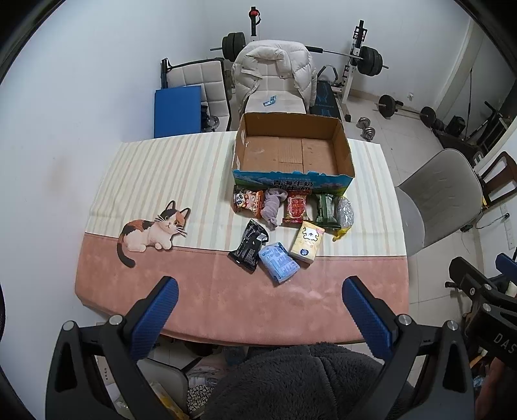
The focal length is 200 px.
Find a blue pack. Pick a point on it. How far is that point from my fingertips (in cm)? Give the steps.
Where the fingertips would meet: pixel (260, 270), depth ~ 13.1 cm
Blue pack: pixel (280, 266), depth ~ 43.1 cm
Forward = object depth - fingertip depth = 43.1 - 13.1 = 30.0 cm
Right of the fingertips ~ 4.5 cm
Down from the fingertips ~ 7.1 cm
Straight-line distance = sqrt(forward**2 + right**2 + down**2) = sqrt(30.0**2 + 4.5**2 + 7.1**2) = 31.2 cm
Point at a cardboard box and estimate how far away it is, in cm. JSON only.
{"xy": [284, 151], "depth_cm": 60.0}
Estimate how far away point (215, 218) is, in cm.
51.8
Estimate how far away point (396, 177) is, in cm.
134.2
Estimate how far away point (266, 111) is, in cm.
108.9
